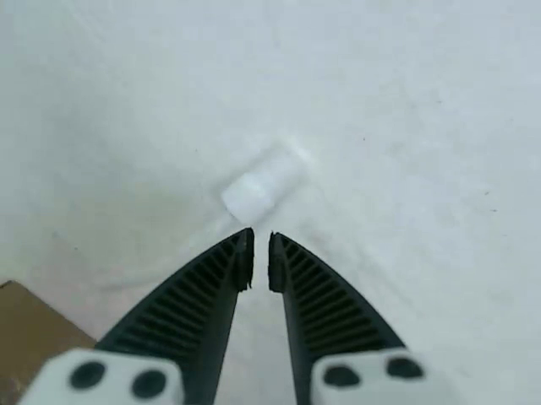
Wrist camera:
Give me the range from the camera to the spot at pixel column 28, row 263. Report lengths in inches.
Roughly 9.2 inches.
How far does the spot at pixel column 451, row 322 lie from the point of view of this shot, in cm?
Roughly 21.5 centimeters.
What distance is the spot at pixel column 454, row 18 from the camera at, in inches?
Roughly 6.9 inches.
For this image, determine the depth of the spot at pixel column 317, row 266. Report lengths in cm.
Roughly 11.5 centimeters.
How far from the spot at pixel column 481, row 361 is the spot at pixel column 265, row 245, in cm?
Roughly 14.1 centimeters.
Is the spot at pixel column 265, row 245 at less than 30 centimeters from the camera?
Yes.
